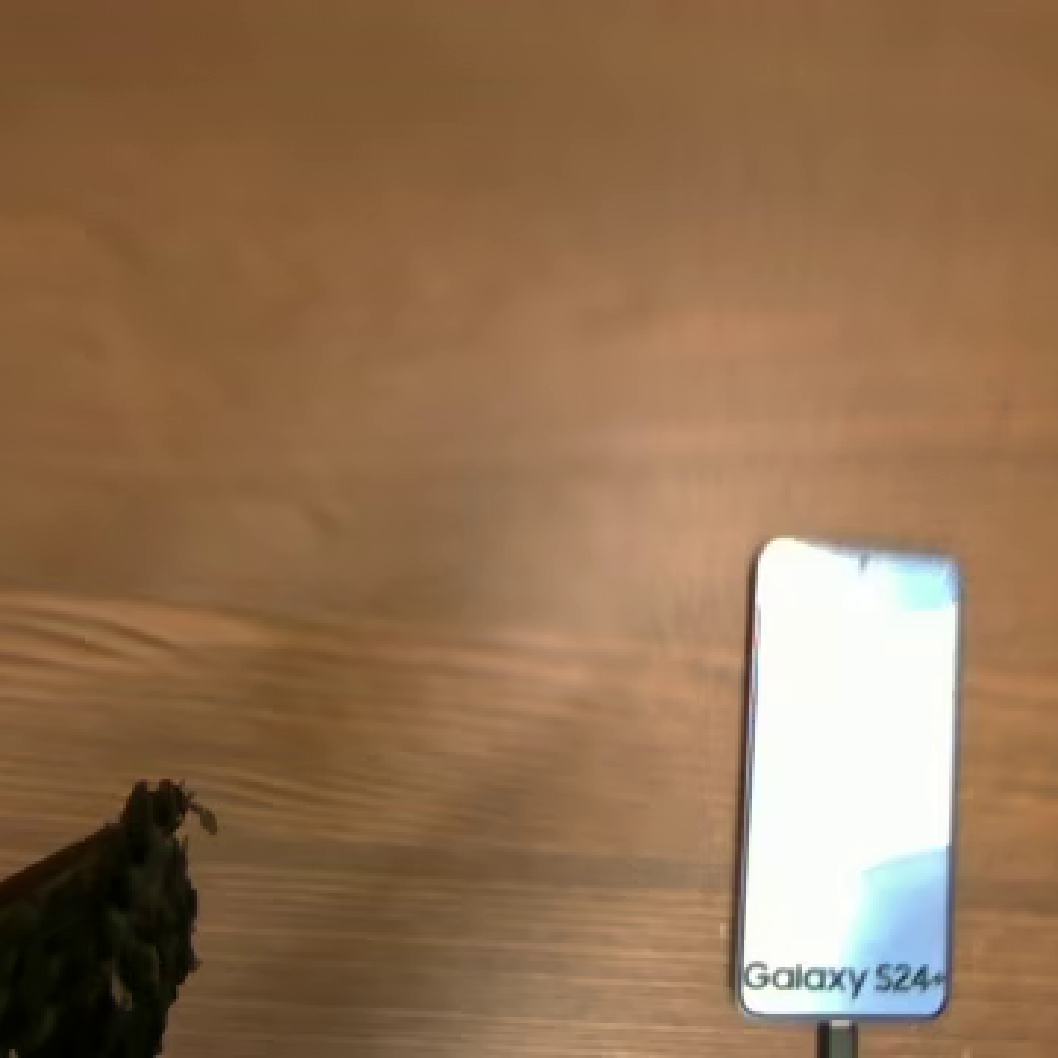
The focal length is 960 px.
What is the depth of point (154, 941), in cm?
8.9
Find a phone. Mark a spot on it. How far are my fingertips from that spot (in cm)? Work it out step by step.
Where the fingertips would meet: at (642, 868), depth ≈ 9.5 cm
Phone: at (856, 703), depth ≈ 34.1 cm
Ahead = object depth - fingertip depth = 34.1 - 9.5 = 24.6 cm
Right of the fingertips ≈ 7.4 cm
Down from the fingertips ≈ 2.8 cm
Total distance = sqrt(ahead^2 + right^2 + down^2) = sqrt(24.6^2 + 7.4^2 + 2.8^2) = 25.8 cm
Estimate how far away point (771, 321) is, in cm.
35.8
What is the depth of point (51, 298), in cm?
31.7
